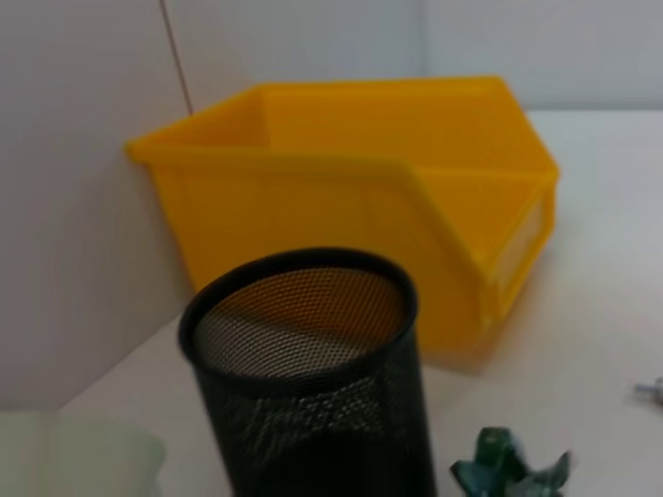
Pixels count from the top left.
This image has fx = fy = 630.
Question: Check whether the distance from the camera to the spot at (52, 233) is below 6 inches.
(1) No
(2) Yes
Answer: 1

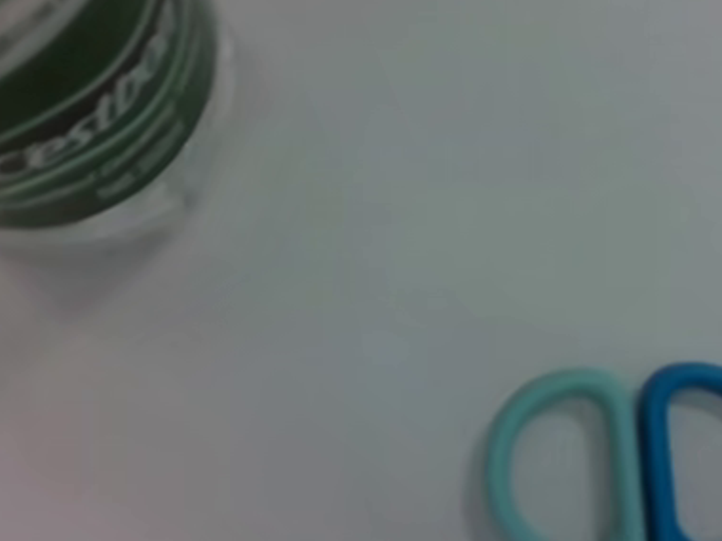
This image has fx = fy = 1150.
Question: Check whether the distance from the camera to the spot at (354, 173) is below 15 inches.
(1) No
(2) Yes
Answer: 2

